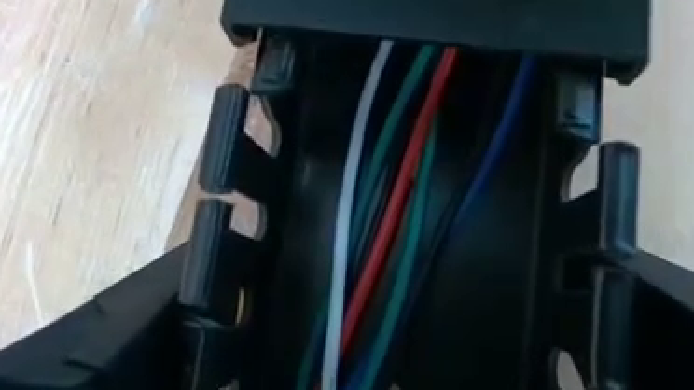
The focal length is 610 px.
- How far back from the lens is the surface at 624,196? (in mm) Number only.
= 75
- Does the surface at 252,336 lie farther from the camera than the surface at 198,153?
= No.
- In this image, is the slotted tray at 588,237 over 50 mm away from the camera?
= Yes.
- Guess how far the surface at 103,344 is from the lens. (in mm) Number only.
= 65
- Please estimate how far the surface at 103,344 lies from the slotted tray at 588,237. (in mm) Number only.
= 60
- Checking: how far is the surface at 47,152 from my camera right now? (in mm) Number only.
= 124
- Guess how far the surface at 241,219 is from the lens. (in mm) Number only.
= 108
